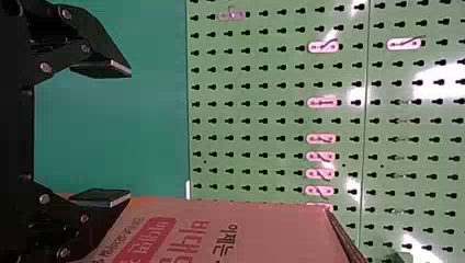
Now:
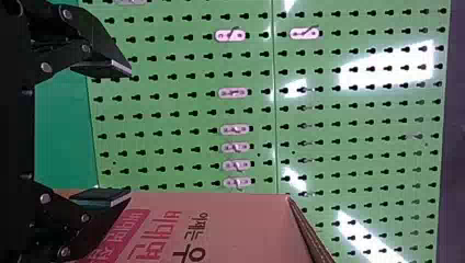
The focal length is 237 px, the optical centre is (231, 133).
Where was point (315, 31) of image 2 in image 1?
[416, 41]
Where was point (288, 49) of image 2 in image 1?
[384, 60]
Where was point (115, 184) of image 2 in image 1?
[203, 181]
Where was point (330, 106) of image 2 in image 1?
[429, 121]
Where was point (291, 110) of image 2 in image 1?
[382, 122]
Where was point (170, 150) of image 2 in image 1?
[256, 154]
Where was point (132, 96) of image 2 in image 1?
[225, 103]
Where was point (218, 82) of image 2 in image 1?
[308, 92]
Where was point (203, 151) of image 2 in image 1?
[288, 158]
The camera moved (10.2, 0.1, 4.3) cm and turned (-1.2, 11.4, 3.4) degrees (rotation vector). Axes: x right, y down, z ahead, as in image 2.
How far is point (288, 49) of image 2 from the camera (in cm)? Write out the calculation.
Match in image 1: (384, 60)
Lens distortion: small
Corrected for the turn = (384, 60) rotated by (1.2, -11.4, -3.4) degrees = (321, 55)
Parallax in x = 321 - 288 = 33 px
Pixels from centre = 321 - 231 = 90 px
Depth = (focal length × move right - pixels from centre × move ahead) / parallax = (237 × 10.2 - 90 × 4.3) / 33 = (2417.4 - 387) / 33 = 2030.4 / 33 = 61.5 cm
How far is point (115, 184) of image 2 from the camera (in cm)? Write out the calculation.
Match in image 1: (203, 181)
Lens distortion: small
Corrected for the turn = (203, 181) rotated by (1.2, -11.4, -3.4) degrees = (157, 181)
Parallax in x = 157 - 115 = 42 px
Pixels from centre = 157 - 231 = -74 px
Depth = (focal length × move right - pixels from centre × move ahead) / parallax = (237 × 10.2 - (-74) × 4.3) / 42 = (2417.4 - (-318.2)) / 42 = 2735.6 / 42 = 65.1 cm
